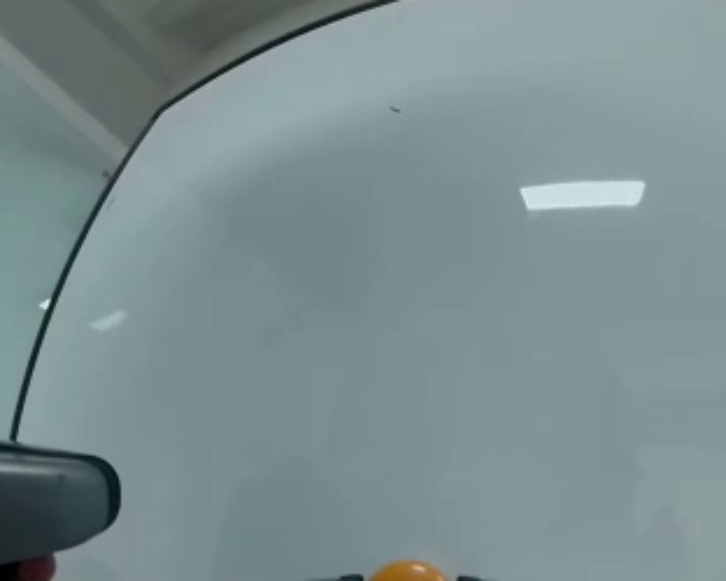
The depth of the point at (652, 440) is 7.9 cm.
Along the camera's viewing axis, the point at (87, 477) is 7.5 cm out.
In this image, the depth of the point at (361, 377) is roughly 13.1 cm.
